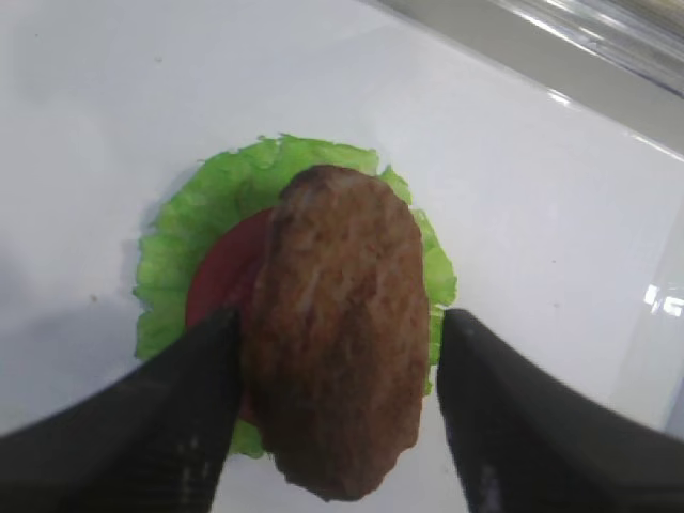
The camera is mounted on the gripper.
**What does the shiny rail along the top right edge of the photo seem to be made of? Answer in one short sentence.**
It seems to be made of metal.

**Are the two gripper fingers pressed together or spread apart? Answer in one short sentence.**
The gripper fingers are spread apart.

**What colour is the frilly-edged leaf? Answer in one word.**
Green

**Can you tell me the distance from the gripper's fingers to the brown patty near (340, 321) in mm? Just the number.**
13

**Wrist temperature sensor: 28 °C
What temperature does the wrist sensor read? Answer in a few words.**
28 °C

